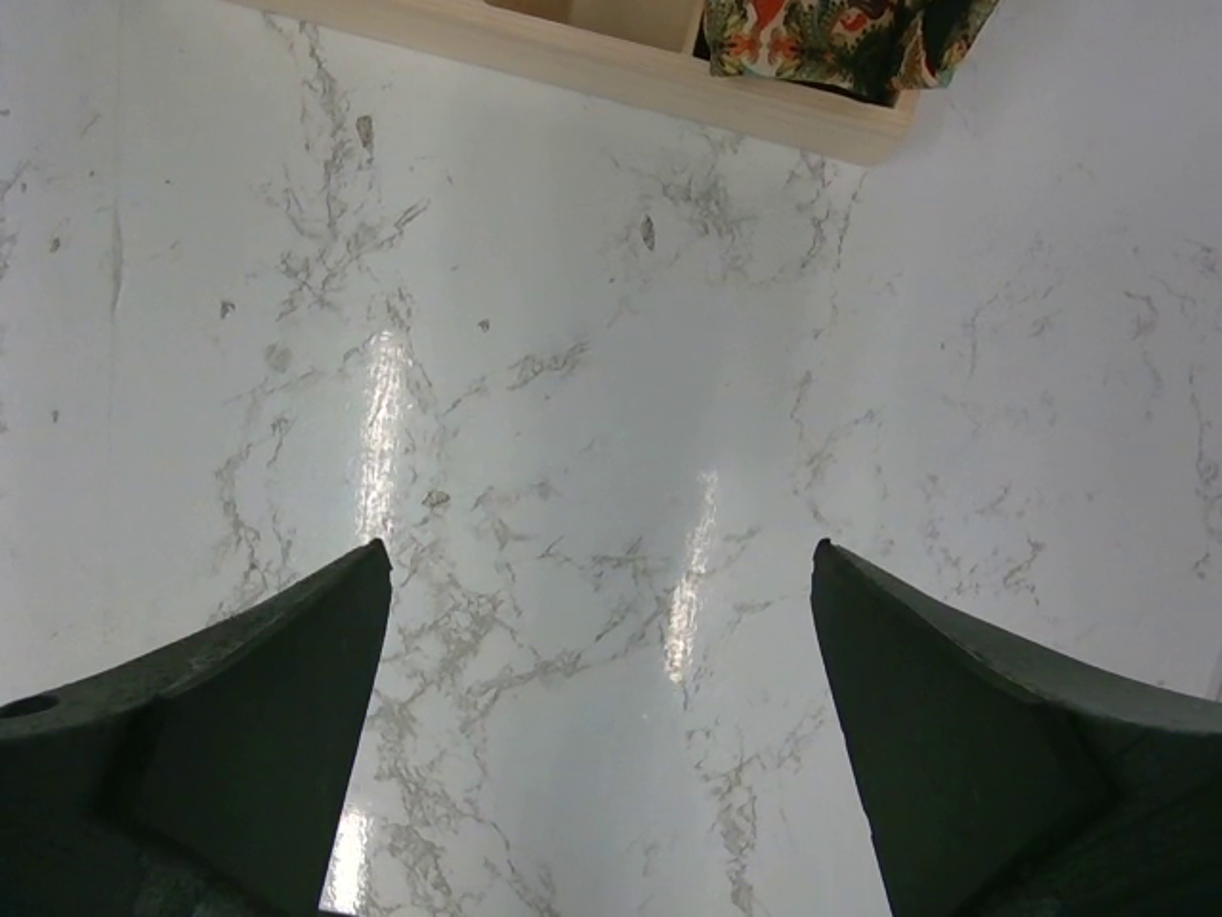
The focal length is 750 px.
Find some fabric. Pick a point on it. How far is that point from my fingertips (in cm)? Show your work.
Where the fingertips would meet: at (597, 564), depth ≈ 14.9 cm
Fabric: at (871, 48), depth ≈ 24.2 cm
Forward = object depth − fingertip depth = 24.2 − 14.9 = 9.3 cm
Right of the fingertips ≈ 8.8 cm
Down from the fingertips ≈ -15.5 cm
Distance = √(forward² + right² + down²) = √(9.3² + 8.8² + (-15.5)²) = 20.1 cm
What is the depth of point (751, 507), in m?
0.331
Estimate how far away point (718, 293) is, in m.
0.317
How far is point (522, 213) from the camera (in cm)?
31.9
